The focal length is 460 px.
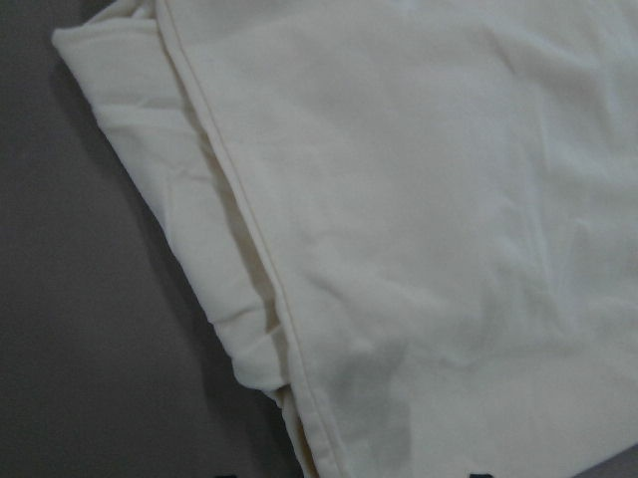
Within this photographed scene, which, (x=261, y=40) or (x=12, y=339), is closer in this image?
(x=12, y=339)

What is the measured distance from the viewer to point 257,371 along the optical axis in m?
0.16

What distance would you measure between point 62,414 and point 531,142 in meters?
0.20

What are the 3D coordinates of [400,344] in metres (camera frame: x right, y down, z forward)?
(0.030, 0.038, 0.170)

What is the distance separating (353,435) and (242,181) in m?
0.10

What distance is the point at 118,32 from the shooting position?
0.539 ft

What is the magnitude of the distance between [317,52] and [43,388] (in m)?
0.15

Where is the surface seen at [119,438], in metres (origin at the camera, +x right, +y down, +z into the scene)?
(-0.067, 0.066, 0.155)

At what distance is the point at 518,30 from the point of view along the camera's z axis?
0.20 metres

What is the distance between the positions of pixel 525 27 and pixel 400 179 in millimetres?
90

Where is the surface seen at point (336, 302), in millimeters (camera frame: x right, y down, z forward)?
(6, 22, 167)

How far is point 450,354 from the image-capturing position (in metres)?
0.18

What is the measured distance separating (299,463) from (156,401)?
0.06 meters

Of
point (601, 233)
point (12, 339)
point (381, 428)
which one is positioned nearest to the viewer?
point (12, 339)

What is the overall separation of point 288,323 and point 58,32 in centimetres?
12.9

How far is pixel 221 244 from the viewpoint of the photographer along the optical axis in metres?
0.17

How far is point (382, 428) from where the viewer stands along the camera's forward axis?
17.3 centimetres

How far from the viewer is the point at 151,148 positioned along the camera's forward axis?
16.3 cm

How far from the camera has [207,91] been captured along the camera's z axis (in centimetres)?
17.0

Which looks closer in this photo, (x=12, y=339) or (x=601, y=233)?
(x=12, y=339)

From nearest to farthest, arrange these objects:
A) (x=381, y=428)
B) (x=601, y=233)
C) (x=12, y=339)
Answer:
(x=12, y=339) < (x=381, y=428) < (x=601, y=233)

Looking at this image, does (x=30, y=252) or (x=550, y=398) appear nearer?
(x=30, y=252)

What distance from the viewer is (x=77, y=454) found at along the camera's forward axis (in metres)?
0.15
